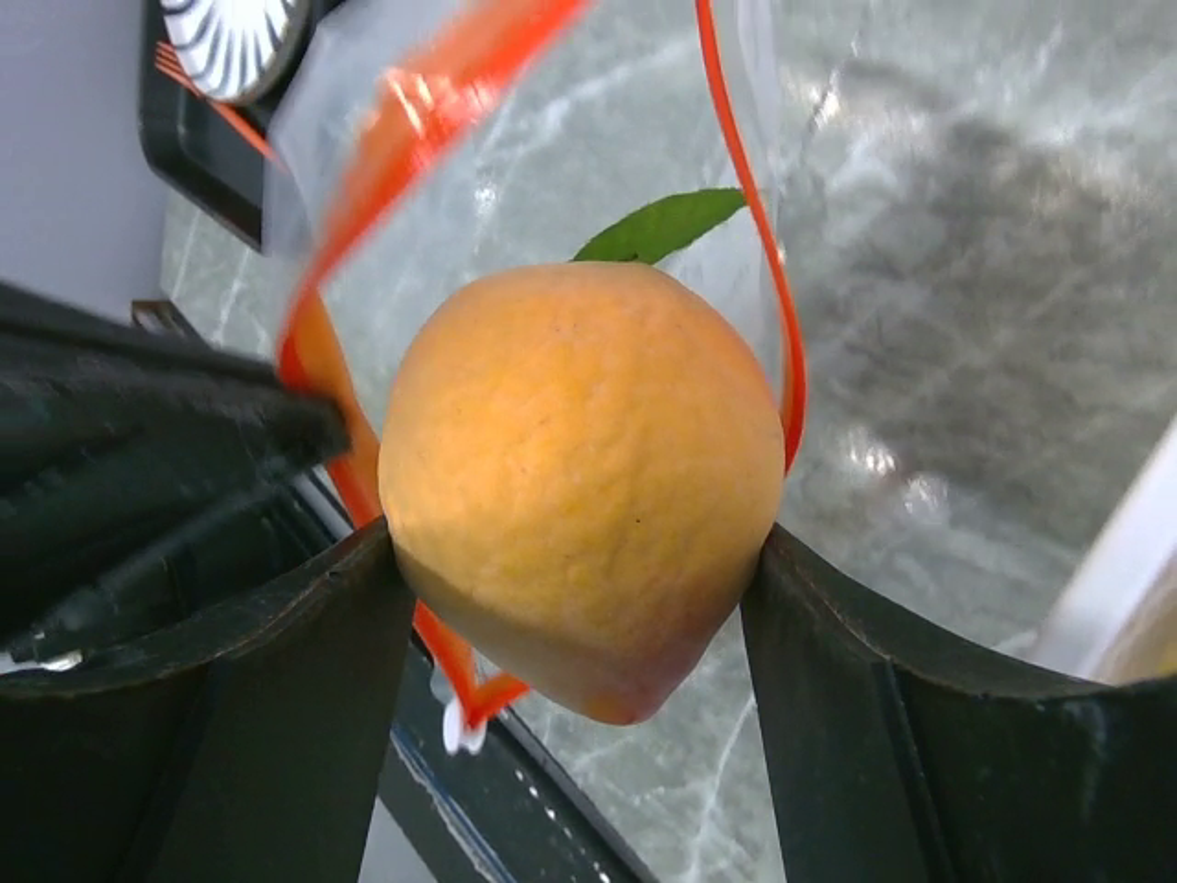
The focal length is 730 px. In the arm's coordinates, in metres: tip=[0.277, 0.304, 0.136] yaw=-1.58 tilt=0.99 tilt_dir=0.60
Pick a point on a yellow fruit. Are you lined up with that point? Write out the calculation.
Yellow fruit: pixel (582, 458)
Spot straight below the gripper: (833, 461)
Error right in the image: about 0.030 m (as if seen from straight overhead; perspective puts the point's pixel left of the landing spot)
Error up in the image: about 0.020 m
Image right, in the arm's axes = (cos(yaw), sin(yaw)) = (cos(-1.58), sin(-1.58)) = (-0.009, -1.000)
Image up, in the arm's axes = (-sin(yaw), cos(yaw)) = (1.000, -0.009)
Move = error right * image right + error up * image up = 0.030 * (-0.009, -1.000) + 0.020 * (1.000, -0.009) = (0.020, -0.030) m
New position = tip + move = (0.277, 0.304) + (0.020, -0.030) = (0.297, 0.274) m
Distance to move = sqrt(0.020^2 + (-0.030)^2) = 0.036 m
Lined up (within 0.02 m)? 0.036 >= 0.02, so no
